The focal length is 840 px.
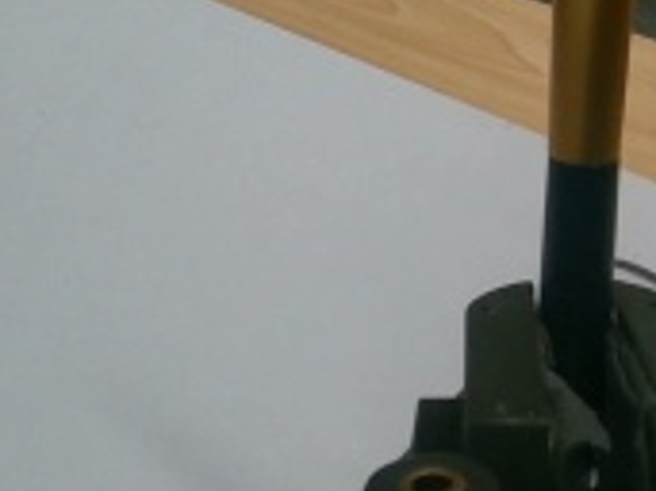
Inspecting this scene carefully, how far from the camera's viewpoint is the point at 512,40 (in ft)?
1.22

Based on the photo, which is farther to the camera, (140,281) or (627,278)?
(140,281)

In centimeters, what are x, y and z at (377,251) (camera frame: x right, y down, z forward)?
(1.7, 0.2, 27.2)

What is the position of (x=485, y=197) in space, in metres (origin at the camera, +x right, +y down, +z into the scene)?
(0.053, -0.016, 0.279)

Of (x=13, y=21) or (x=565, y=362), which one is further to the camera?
(x=13, y=21)

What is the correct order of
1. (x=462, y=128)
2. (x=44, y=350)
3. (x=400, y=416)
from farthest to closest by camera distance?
(x=462, y=128), (x=44, y=350), (x=400, y=416)

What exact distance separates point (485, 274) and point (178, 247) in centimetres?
10.3

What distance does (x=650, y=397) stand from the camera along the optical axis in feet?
0.25

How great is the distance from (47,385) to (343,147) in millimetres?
126

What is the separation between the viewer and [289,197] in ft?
0.97

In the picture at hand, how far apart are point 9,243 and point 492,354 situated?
25.4 centimetres

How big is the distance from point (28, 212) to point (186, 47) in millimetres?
101

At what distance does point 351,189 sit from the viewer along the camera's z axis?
294mm

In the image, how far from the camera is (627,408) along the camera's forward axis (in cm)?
8.0

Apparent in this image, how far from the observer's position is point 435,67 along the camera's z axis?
37.0cm

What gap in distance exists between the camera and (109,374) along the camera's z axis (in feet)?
0.85

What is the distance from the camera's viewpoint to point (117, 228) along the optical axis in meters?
0.30

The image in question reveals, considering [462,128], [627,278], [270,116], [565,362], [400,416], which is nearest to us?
[565,362]

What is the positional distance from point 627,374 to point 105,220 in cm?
24.9

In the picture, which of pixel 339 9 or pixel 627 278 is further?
pixel 339 9

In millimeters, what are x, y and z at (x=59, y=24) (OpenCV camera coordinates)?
(-114, -95, 404)

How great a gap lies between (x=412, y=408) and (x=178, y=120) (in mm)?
164

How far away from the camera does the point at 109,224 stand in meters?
0.31
